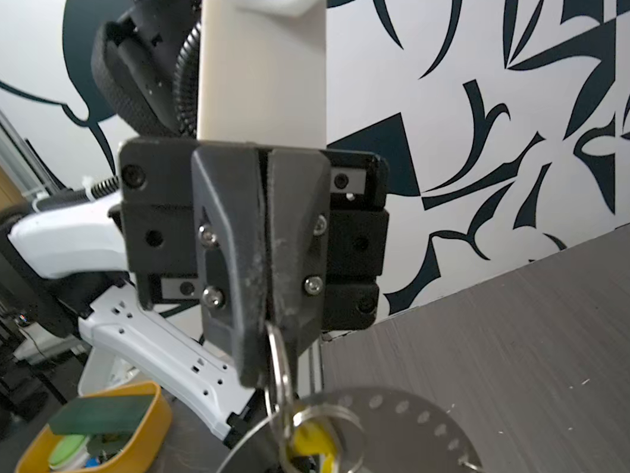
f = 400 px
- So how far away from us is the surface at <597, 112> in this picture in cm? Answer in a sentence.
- The estimated depth of the surface at <597, 112> from the camera is 65 centimeters.
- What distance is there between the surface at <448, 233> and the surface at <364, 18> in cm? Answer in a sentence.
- distance from the surface at <448, 233> to the surface at <364, 18> is roughly 35 centimeters
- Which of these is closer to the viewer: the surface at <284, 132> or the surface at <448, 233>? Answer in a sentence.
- Between the surface at <284, 132> and the surface at <448, 233>, the lens is nearest to the surface at <284, 132>.
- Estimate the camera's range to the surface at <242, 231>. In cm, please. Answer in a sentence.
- Measured from the camera, the surface at <242, 231> is 11 centimeters away.
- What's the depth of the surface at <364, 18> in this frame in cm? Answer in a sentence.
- The distance between the lens and the surface at <364, 18> is 59 centimeters.
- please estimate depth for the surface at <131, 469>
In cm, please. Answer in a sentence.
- The distance from the camera to the surface at <131, 469> is 59 centimeters.
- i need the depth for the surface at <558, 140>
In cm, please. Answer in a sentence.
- The surface at <558, 140> is at a depth of 66 centimeters.
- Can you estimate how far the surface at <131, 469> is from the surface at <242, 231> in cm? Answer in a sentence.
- Going straight from the surface at <242, 231> to the surface at <131, 469> covers 64 centimeters.
